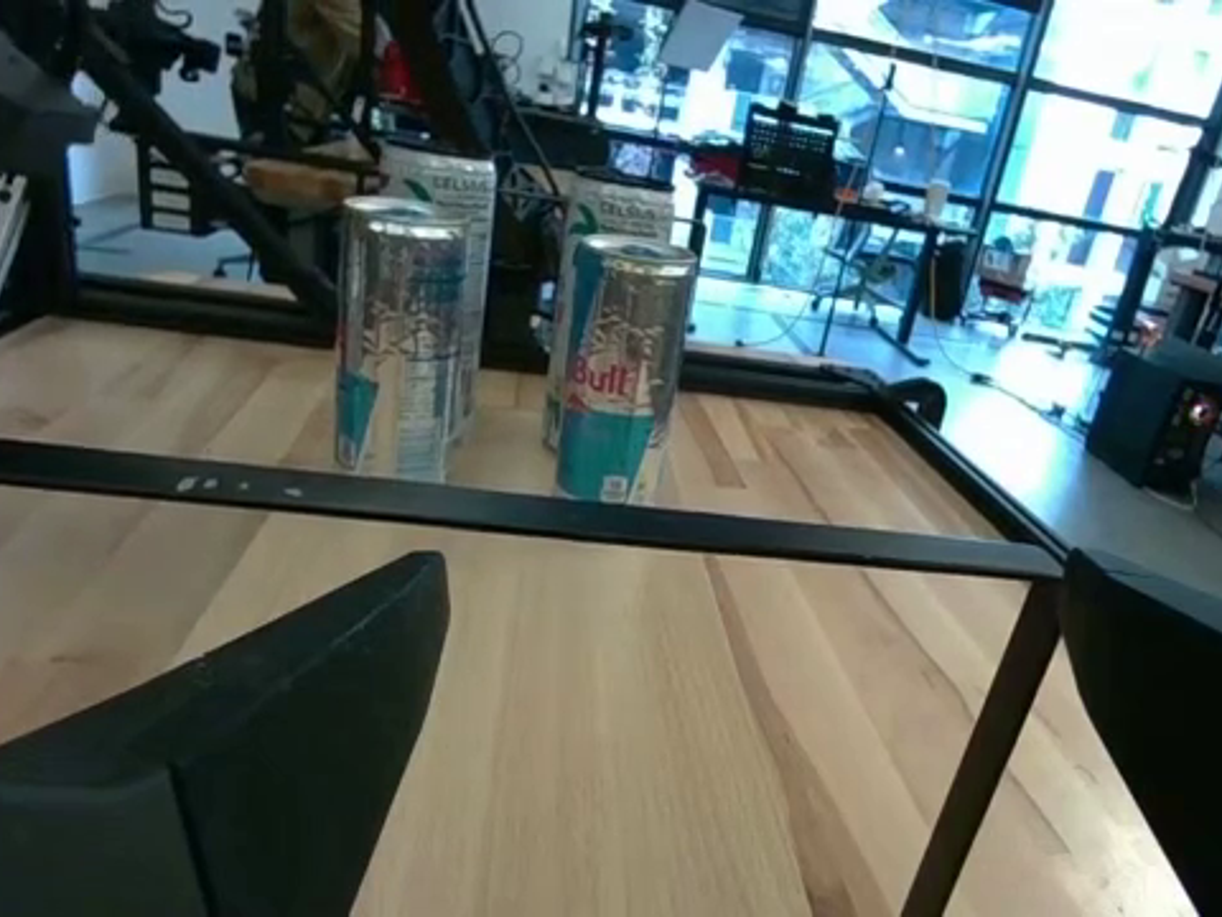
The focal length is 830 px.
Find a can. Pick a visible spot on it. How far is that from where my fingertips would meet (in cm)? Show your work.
Where the fingertips would meet: at (772, 603), depth ~ 10.9 cm
Can: at (635, 271), depth ~ 35.1 cm
Forward = object depth - fingertip depth = 35.1 - 10.9 = 24.2 cm
Right of the fingertips ~ -3.5 cm
Down from the fingertips ~ -9.9 cm
Total distance = sqrt(forward**2 + right**2 + down**2) = sqrt(24.2**2 + (-3.5)**2 + (-9.9)**2) = 26.4 cm
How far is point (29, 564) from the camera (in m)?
0.362
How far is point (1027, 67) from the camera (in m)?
3.917
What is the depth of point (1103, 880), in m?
0.322
